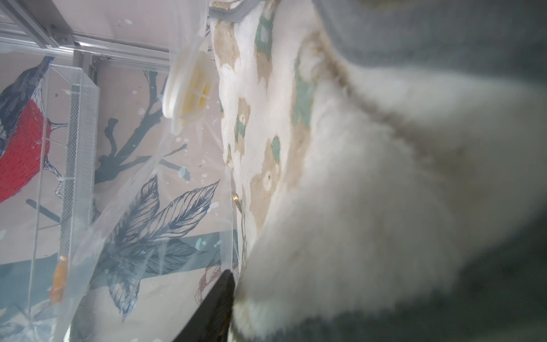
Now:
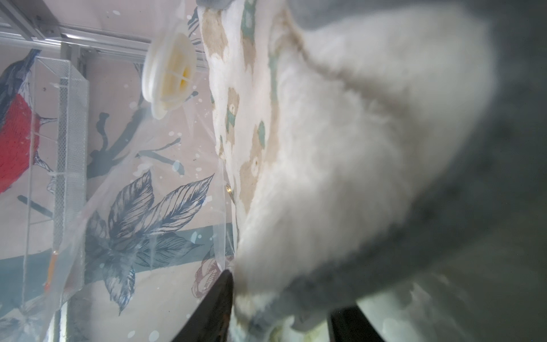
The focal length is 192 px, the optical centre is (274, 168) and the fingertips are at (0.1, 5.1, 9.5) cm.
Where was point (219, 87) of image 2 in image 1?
[229, 96]
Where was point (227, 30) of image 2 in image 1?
[239, 42]
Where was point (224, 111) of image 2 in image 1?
[234, 121]
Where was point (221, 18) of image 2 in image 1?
[234, 31]
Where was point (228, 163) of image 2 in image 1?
[236, 172]
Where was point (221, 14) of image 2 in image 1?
[234, 26]
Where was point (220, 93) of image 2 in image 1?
[229, 102]
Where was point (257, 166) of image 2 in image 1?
[270, 180]
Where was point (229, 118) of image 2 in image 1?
[239, 128]
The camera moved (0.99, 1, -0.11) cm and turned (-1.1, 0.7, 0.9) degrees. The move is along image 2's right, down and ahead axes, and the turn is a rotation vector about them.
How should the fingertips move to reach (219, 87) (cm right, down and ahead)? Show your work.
Same point in image 1: (229, 96)
Lens distortion: small
Without the rotation = (229, 96) rotated by (1.1, -0.7, -0.9) degrees = (225, 92)
Parallax in x = 225 - 219 = 6 px, too small to triangulate
Depth: about 26.9 cm
Right of the camera: about -7.7 cm
Down from the camera: about -10.7 cm
From the fingertips = (right, down, depth) - fingertips = (-7.7, -10.7, 26.9) - (0.1, 5.1, 9.5) = (-7.8, -15.8, 17.4) cm
Between the fingers? no
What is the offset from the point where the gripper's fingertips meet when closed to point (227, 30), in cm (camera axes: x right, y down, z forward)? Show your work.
Same point in image 1: (239, 42)
Lens distortion: small, but non-square pixels can throw off triangulation
Depth: about 19.4 cm
Right of the camera: about -4.8 cm
Down from the camera: about -13.0 cm
From the fingertips = (right, down, depth) - fingertips = (-4.8, -13.0, 19.4) - (0.1, 5.1, 9.5) = (-4.9, -18.1, 9.9) cm
Between the fingers? no
